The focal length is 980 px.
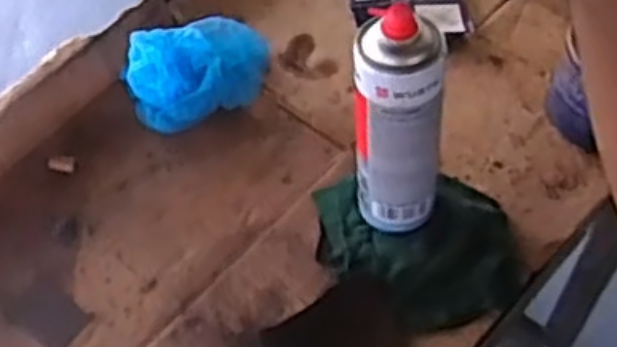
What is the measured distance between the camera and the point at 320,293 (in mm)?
824

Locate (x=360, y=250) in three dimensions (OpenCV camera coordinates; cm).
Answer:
(4.2, 6.4, 83.4)

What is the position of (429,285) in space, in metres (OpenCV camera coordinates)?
(0.099, 0.093, 0.839)

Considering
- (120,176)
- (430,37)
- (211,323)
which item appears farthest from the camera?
(120,176)

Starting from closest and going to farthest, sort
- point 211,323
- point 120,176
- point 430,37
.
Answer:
point 430,37 → point 211,323 → point 120,176

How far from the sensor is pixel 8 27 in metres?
2.106

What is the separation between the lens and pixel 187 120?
3.019 feet

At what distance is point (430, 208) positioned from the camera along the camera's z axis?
844 millimetres

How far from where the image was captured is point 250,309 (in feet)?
2.699

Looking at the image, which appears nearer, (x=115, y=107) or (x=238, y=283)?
(x=238, y=283)

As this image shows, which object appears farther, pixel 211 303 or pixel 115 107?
pixel 115 107

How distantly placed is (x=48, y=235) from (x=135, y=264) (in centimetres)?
8.3

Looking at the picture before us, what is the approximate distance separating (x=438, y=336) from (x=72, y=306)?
0.999ft

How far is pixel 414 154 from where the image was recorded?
78.3cm

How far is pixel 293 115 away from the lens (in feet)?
3.065

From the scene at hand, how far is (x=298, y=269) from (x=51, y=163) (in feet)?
0.819

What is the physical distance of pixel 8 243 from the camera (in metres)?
0.846

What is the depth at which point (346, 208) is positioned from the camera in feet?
2.839

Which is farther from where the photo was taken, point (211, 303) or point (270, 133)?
point (270, 133)

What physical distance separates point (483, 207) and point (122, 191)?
31.8cm

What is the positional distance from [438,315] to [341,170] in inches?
6.01

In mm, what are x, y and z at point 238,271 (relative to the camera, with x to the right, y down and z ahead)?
(-60, 83, 843)

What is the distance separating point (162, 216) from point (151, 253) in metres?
0.039
